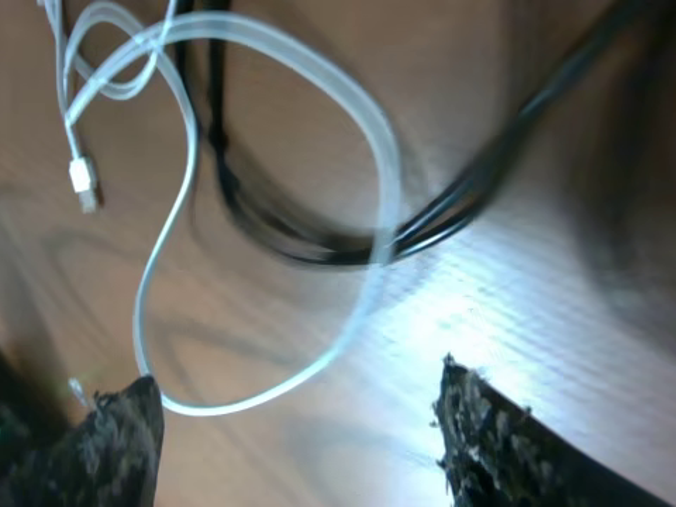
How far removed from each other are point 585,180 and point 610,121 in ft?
0.05

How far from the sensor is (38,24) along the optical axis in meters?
0.22

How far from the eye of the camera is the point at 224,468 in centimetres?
24.0

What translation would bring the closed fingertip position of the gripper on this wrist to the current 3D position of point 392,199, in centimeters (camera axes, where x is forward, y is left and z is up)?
(5.4, -2.7, 5.2)

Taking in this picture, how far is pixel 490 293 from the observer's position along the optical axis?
5.52 inches

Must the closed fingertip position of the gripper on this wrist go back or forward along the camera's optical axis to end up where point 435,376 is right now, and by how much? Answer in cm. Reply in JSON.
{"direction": "forward", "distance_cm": 6.3}

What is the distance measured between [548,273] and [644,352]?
29mm

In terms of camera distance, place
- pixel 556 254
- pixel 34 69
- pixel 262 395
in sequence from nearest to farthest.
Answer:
pixel 556 254 < pixel 262 395 < pixel 34 69

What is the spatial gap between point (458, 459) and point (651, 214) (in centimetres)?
7.5

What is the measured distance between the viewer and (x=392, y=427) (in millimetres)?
173

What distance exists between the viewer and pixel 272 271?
183mm

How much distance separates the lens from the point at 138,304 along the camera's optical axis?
24.2cm

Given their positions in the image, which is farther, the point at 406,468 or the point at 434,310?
the point at 406,468

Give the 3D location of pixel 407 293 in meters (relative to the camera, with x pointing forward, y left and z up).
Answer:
(0.154, -0.022, -0.013)

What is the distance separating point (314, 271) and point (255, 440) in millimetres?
101

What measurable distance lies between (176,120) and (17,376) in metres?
0.33

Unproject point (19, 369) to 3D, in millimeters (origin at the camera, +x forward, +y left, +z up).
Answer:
(371, 280, -102)

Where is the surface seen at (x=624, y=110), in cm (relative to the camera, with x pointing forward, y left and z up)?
(11.2, -6.6, 3.3)

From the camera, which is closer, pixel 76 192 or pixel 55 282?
pixel 76 192

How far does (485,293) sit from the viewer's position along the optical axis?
141 mm

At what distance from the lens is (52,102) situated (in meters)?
0.23

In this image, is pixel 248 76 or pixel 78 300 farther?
pixel 78 300

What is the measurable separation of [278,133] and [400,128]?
4.7 centimetres

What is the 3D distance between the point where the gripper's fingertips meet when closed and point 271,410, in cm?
12.0

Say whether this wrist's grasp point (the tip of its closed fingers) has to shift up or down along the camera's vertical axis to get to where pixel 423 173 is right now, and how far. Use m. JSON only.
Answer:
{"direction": "up", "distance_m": 0.058}

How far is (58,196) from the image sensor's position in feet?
0.85

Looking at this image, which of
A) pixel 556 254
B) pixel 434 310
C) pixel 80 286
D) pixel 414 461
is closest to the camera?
pixel 556 254
